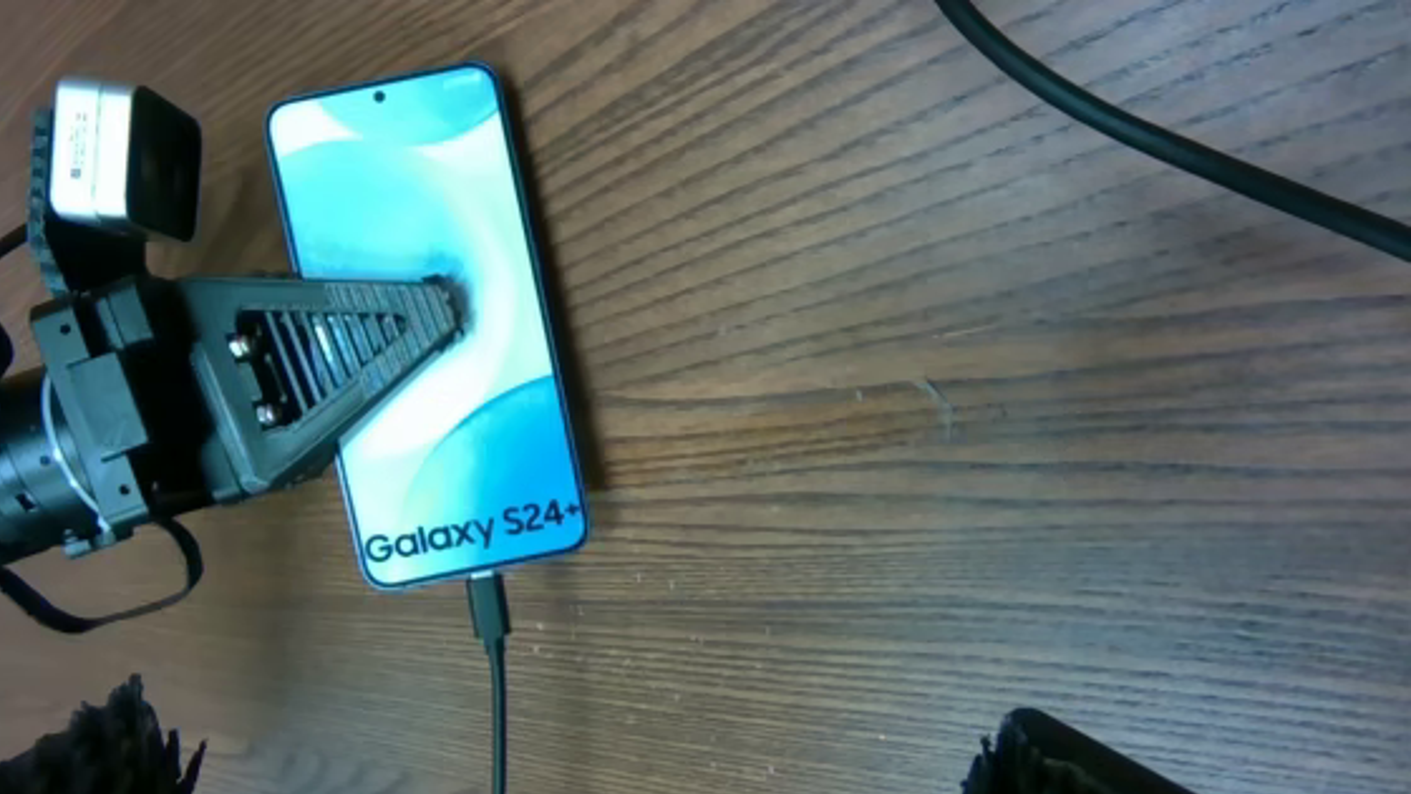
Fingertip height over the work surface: 16 centimeters
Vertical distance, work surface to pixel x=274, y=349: 8 centimeters
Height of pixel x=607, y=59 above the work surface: 0 centimeters
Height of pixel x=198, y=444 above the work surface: 10 centimeters
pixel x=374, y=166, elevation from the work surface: 3 centimeters
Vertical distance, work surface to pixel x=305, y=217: 4 centimeters
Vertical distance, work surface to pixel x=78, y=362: 12 centimeters
